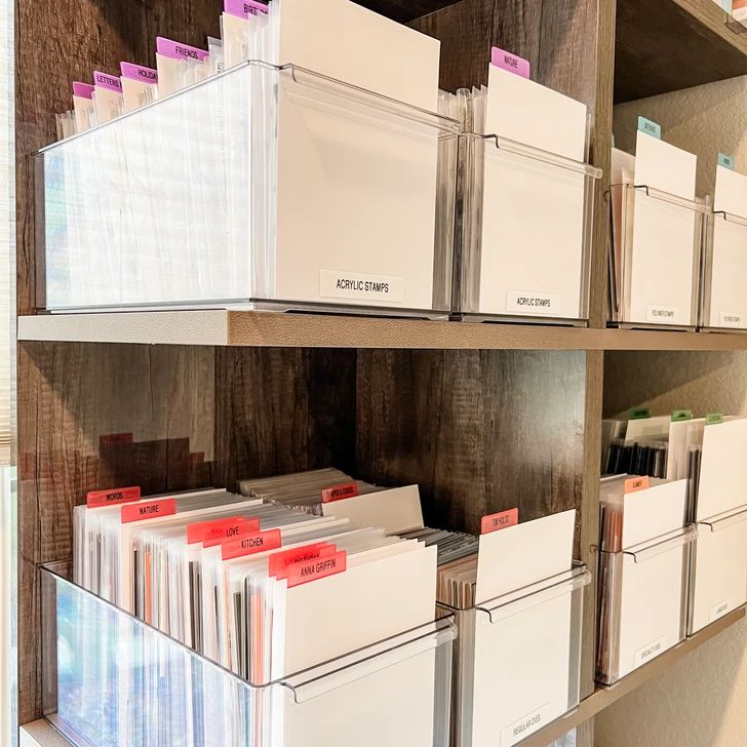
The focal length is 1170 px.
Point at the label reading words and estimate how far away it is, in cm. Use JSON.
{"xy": [360, 286], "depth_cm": 80.6}
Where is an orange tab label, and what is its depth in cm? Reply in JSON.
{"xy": [298, 557], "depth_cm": 81.7}
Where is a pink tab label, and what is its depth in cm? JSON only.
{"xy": [317, 568], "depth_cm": 81.3}
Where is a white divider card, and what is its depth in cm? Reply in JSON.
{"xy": [532, 202], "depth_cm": 94.2}
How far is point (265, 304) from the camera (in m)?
0.759
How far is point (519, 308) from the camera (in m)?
0.944
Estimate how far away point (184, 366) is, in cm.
111.9
